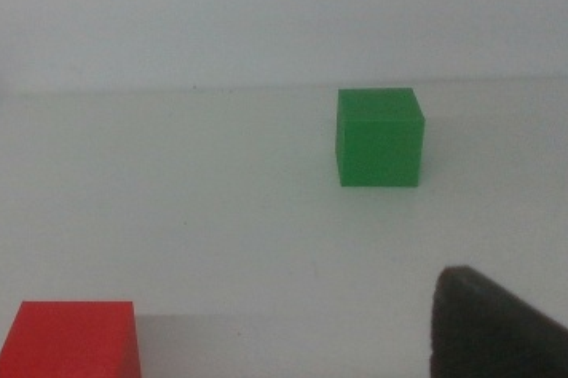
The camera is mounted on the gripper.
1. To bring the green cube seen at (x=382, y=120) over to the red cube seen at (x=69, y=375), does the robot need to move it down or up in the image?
down
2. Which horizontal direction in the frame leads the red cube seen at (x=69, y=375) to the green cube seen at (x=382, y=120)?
right
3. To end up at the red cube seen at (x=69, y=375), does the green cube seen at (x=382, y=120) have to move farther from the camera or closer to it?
closer
